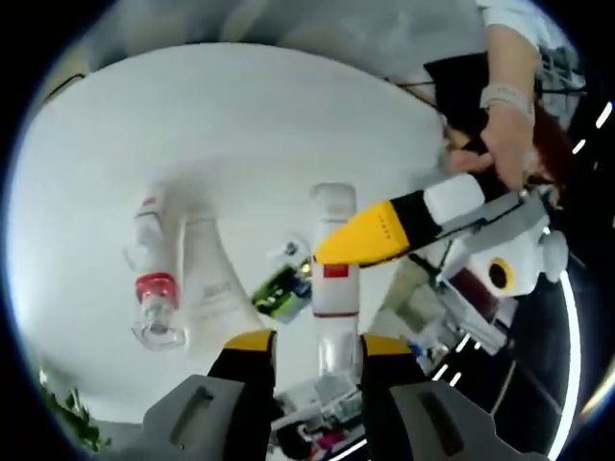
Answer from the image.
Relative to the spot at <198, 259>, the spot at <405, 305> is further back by 321.0 centimetres.
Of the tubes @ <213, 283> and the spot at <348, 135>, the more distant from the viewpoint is the spot at <348, 135>.
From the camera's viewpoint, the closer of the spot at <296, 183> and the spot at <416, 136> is the spot at <296, 183>.
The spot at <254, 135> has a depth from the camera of 22.2 centimetres.
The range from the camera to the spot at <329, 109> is 25.1 centimetres.
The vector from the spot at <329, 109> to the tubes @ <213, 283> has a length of 26.7 centimetres.
